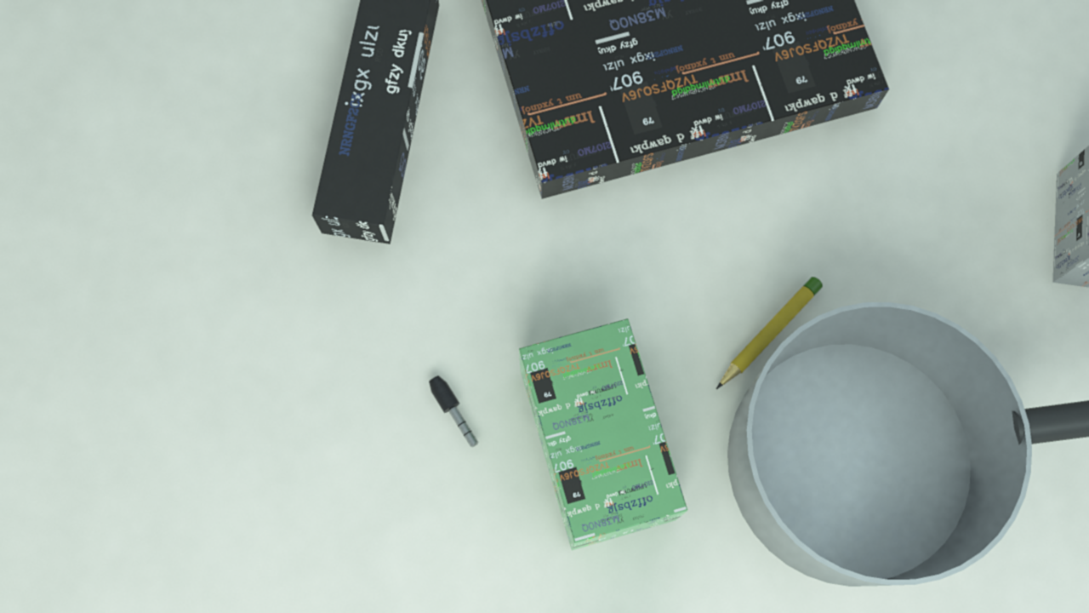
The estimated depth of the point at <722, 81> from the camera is 85.4 cm.
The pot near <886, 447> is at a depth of 81.9 cm.
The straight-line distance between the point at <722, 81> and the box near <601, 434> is 27.2 cm.
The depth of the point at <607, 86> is 85.3 cm.
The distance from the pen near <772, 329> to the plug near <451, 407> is 22.4 cm.
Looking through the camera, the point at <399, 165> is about 84.3 cm away.
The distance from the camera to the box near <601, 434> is 75.3 cm.
